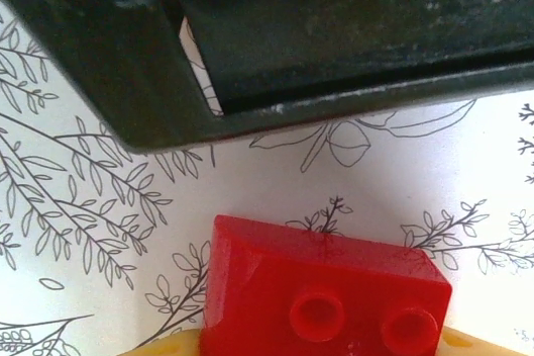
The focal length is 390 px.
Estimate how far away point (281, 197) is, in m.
0.09
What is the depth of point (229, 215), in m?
0.09
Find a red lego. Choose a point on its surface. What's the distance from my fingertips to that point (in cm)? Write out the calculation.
Where the fingertips would meet: pixel (308, 345), depth ~ 9.4 cm
Red lego: pixel (325, 322), depth ~ 7.0 cm
Forward = object depth - fingertip depth = 7.0 - 9.4 = -2.4 cm
Right of the fingertips ~ 0.3 cm
Down from the fingertips ~ -1.3 cm
Straight-line distance = sqrt(forward**2 + right**2 + down**2) = sqrt((-2.4)**2 + 0.3**2 + (-1.3)**2) = 2.7 cm
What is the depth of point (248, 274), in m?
0.07
